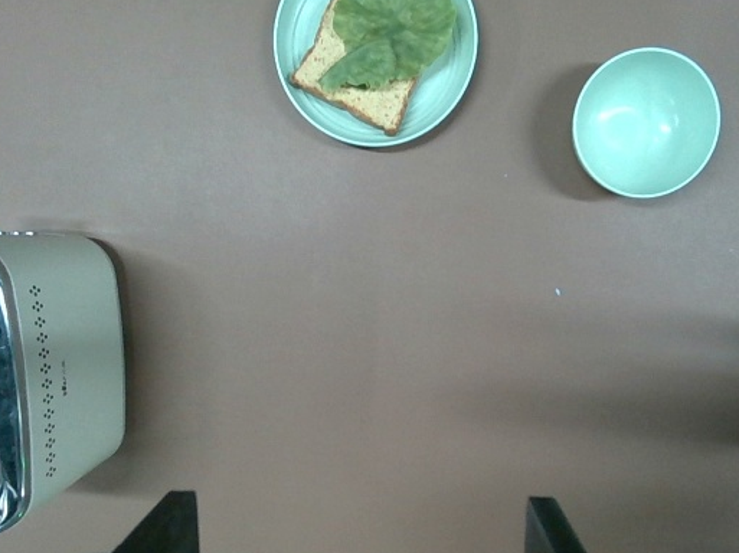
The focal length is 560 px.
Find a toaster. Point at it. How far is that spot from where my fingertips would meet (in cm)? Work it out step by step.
Where the fingertips would meet: at (362, 526), depth ≈ 16.4 cm
Toaster: at (26, 308), depth ≈ 45.2 cm
Ahead = object depth − fingertip depth = 45.2 − 16.4 = 28.8 cm
Right of the fingertips ≈ -29.3 cm
Down from the fingertips ≈ -6.8 cm
Distance = √(ahead² + right² + down²) = √(28.8² + (-29.3)² + (-6.8)²) = 41.6 cm
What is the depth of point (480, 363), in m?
0.601
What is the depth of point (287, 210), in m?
0.585
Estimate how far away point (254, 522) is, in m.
0.636
